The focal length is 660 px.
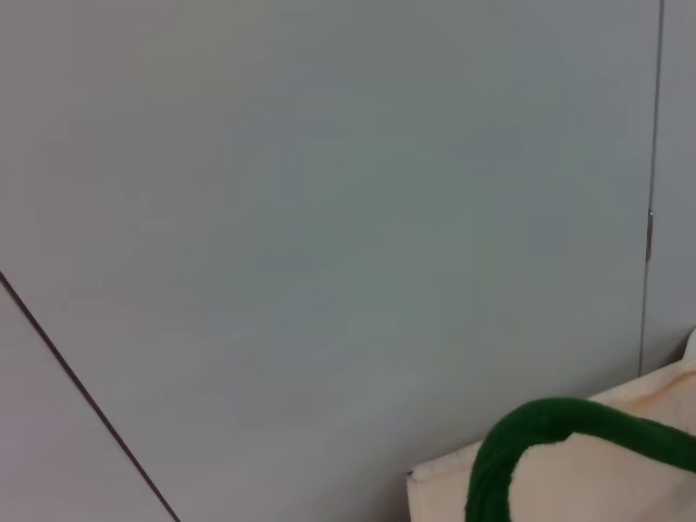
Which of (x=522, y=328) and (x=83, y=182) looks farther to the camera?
(x=522, y=328)

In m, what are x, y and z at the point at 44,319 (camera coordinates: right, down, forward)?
(-0.148, 0.028, 0.334)

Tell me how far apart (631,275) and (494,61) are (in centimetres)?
23.6

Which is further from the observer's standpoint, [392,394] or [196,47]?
[392,394]

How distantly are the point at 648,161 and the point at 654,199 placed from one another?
36mm

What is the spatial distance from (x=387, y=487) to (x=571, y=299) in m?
0.202

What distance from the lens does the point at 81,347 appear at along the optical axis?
1.148ft

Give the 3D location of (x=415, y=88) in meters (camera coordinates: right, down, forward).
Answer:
(0.040, -0.094, 0.357)

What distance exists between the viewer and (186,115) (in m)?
0.313

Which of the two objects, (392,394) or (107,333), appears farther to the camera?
(392,394)

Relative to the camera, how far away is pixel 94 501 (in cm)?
40.2

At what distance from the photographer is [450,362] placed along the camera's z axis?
0.478 metres

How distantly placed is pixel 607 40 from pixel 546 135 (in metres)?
0.063

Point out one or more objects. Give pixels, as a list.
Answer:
- strap (543,431)

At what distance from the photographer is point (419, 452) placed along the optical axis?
51.5 cm

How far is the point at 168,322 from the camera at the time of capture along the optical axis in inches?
14.33

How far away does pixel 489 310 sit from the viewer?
468mm

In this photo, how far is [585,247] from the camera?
47.8cm
